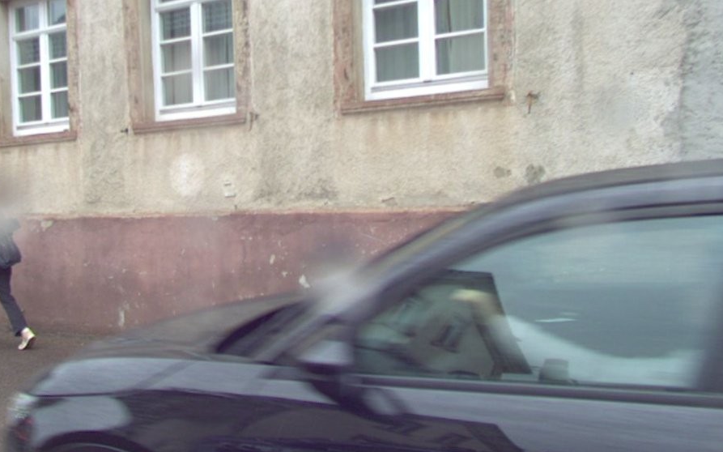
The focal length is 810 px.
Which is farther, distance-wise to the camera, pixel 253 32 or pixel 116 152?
pixel 116 152

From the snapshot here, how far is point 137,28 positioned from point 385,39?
2.36 m

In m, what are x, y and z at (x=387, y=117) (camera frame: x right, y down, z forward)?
(0.17, -0.81, 6.30)

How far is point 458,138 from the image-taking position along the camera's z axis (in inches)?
239

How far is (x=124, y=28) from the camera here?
7293mm

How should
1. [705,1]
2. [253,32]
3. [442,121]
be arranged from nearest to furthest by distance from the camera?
[705,1], [442,121], [253,32]

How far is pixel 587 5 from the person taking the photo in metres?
5.70

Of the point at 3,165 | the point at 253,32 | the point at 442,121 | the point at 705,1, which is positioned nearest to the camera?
the point at 705,1

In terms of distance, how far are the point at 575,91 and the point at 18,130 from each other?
18.3 ft

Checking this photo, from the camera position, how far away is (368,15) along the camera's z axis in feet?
21.4

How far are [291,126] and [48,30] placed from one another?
10.4 feet

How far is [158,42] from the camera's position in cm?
733

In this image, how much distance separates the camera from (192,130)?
7.00 meters

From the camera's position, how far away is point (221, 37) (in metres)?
7.70

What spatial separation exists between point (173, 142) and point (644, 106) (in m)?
3.75

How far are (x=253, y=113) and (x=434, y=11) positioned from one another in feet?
5.29

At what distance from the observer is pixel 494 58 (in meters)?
6.57

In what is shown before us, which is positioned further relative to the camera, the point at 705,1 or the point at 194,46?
the point at 194,46

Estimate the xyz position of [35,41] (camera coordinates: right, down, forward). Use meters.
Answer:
(-3.69, -2.05, 8.67)

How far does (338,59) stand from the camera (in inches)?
253

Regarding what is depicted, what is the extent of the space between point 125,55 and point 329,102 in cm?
218

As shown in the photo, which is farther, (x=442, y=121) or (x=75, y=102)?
(x=75, y=102)

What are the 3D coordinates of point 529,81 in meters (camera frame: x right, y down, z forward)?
(1.12, -0.97, 5.88)
